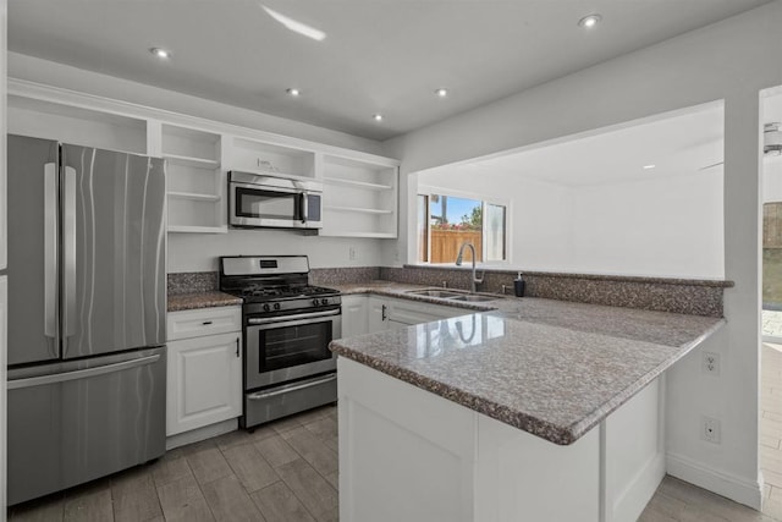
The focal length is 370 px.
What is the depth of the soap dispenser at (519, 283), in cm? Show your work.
Edges: (519, 271), (519, 297)
True size ≈ 19.6 cm
Size in the image = 297 - 271 = 26 px
Depth = focal length × true size / size in the image = 370 × 19.6 / 26 = 278.9 cm
